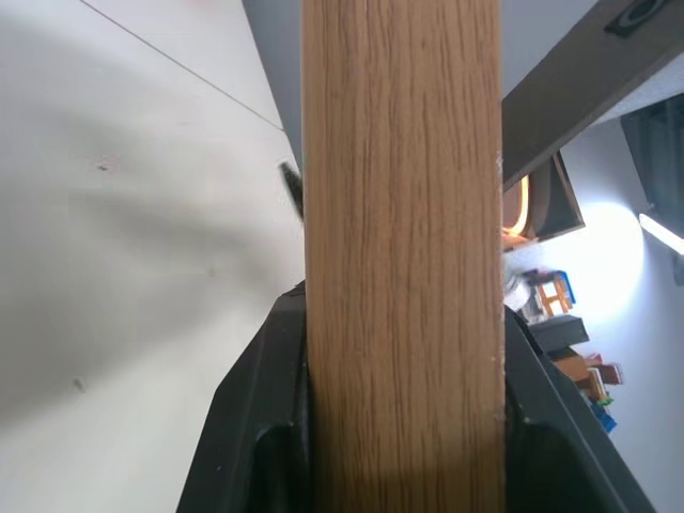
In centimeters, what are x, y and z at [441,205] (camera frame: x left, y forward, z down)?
(-1.4, 6.1, -0.8)

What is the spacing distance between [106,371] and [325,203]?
17.8 cm

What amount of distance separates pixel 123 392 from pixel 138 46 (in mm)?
266

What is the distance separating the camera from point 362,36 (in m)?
0.061

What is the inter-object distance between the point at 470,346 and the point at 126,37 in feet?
1.167

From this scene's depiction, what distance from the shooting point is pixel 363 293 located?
0.061m

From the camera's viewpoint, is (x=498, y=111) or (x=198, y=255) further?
(x=198, y=255)

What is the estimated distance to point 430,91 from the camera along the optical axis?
0.061 meters

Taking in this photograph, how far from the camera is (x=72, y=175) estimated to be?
0.711 feet

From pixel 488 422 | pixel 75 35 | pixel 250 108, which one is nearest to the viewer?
pixel 488 422

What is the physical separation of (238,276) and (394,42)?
0.951ft

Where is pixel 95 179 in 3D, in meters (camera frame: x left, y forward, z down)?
(0.136, 0.230, -0.044)

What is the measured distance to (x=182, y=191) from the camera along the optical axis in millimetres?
304

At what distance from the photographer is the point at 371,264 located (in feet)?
0.200

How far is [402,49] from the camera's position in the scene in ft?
0.201

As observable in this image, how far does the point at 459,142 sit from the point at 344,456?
0.049 m

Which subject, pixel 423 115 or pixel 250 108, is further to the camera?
pixel 250 108

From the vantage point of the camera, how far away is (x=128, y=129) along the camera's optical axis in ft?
0.901

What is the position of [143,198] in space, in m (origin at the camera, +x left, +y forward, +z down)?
(0.124, 0.262, -0.038)

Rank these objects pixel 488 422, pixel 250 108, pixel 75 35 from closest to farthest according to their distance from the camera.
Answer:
pixel 488 422, pixel 75 35, pixel 250 108

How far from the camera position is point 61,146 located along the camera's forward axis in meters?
0.217

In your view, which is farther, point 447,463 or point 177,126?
point 177,126
